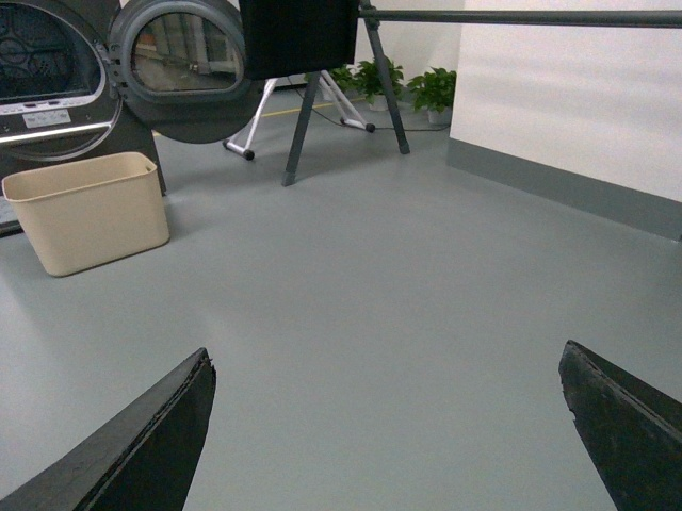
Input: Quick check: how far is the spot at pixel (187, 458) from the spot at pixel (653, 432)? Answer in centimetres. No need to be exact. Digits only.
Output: 8
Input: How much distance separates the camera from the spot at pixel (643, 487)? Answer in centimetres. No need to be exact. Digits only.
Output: 8
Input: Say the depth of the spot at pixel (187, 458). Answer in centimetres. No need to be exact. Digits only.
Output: 8
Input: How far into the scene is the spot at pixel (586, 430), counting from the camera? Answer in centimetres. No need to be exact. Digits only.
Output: 9
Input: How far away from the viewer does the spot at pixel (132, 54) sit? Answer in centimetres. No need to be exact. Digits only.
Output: 126
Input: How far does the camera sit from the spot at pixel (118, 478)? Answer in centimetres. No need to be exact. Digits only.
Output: 6
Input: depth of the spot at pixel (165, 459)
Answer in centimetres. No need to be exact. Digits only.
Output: 8
